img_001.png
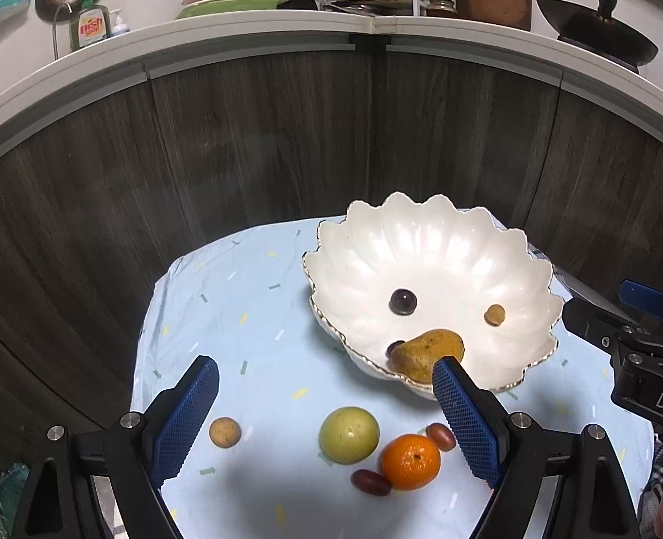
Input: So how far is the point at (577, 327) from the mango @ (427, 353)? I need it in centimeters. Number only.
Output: 13
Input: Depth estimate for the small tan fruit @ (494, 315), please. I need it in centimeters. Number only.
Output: 29
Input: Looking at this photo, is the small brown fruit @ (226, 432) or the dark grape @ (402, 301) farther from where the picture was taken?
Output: dark grape
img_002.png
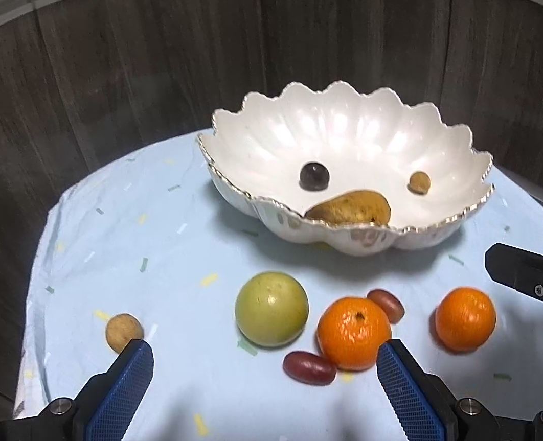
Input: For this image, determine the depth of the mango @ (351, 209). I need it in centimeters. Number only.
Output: 22
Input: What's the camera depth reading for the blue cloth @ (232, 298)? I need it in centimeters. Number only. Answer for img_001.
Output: 34
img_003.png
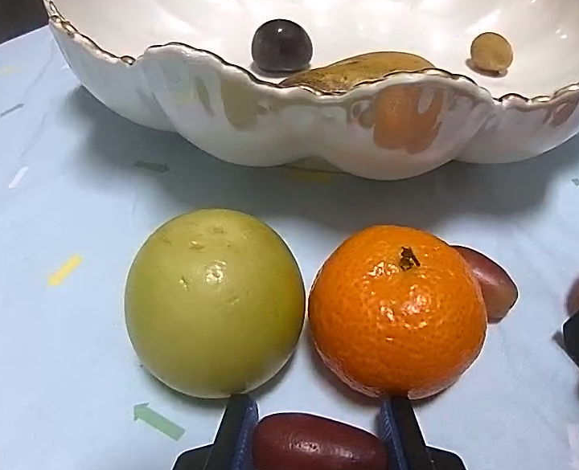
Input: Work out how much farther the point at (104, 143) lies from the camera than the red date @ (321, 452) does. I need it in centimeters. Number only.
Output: 11
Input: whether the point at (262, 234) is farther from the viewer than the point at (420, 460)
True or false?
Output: True
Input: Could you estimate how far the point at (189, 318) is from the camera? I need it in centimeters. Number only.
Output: 10
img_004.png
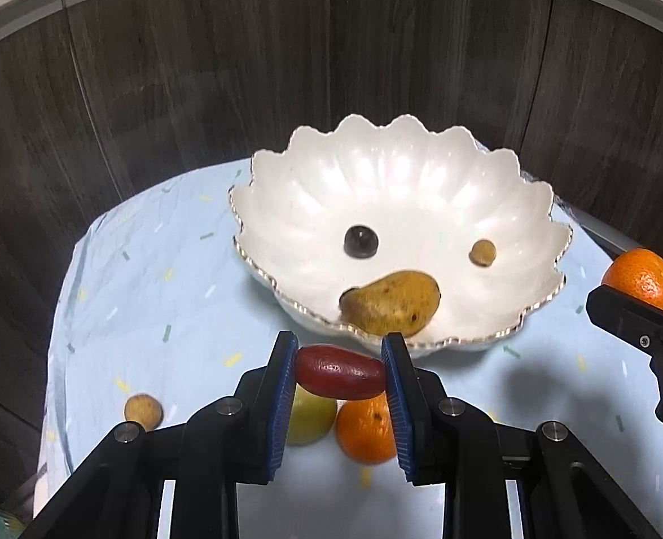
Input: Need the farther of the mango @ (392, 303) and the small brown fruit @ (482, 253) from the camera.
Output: small brown fruit
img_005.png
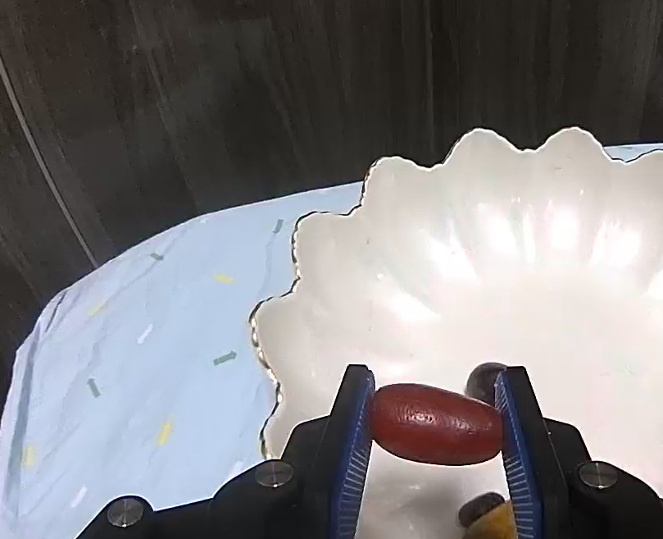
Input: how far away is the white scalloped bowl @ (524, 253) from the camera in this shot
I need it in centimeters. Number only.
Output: 29
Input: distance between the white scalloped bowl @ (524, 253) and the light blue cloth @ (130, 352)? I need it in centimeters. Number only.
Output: 25
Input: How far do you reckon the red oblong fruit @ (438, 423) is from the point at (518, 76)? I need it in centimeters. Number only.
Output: 48
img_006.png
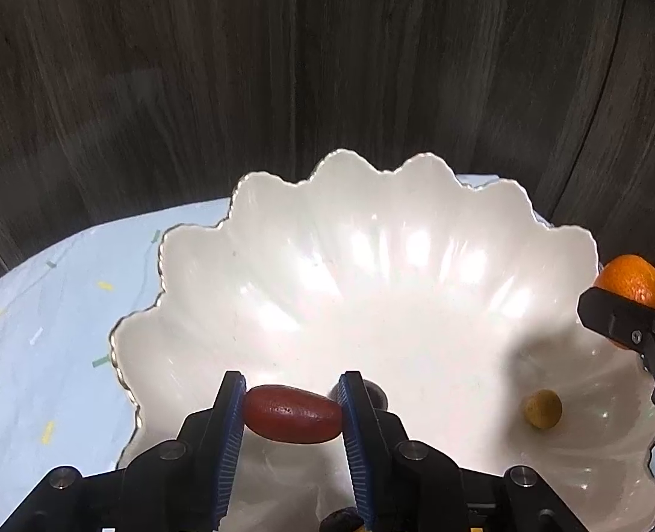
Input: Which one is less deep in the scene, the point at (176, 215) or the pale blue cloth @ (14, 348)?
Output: pale blue cloth @ (14, 348)
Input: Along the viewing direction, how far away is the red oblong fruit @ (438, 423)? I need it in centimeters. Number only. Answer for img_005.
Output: 11
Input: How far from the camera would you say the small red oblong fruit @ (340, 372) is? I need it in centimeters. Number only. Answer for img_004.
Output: 11
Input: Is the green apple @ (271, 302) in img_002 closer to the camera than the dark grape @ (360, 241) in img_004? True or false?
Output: True
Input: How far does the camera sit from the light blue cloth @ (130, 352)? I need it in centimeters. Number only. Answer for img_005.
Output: 30
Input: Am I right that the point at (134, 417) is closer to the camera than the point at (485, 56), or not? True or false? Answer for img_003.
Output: True
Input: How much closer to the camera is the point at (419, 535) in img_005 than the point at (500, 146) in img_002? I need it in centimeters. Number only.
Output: 24
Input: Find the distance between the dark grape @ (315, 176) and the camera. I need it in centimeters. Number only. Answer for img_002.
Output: 30
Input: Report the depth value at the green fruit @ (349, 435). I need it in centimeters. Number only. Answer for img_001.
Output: 19
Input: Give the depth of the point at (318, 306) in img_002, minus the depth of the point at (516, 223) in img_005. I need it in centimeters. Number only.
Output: -7
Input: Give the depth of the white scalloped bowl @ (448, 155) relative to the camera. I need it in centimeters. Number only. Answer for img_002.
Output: 30
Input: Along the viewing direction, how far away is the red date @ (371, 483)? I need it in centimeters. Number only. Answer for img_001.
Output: 18
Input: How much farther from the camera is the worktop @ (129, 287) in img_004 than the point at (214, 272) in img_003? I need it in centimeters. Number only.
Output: 17
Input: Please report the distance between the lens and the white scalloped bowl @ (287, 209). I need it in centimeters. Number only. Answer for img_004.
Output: 32
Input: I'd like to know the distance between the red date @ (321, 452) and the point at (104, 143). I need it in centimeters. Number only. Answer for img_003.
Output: 17
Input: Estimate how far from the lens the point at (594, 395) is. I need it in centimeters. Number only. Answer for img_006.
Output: 17
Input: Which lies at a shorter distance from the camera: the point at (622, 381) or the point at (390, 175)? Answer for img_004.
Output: point at (622, 381)
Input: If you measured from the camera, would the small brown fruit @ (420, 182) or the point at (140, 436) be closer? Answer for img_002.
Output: point at (140, 436)
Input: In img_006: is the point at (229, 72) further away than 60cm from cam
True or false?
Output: False
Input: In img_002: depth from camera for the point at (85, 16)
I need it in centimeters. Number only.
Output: 31
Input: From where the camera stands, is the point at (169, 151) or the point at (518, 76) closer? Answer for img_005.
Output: point at (169, 151)
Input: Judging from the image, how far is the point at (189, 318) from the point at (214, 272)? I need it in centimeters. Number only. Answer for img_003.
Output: 1
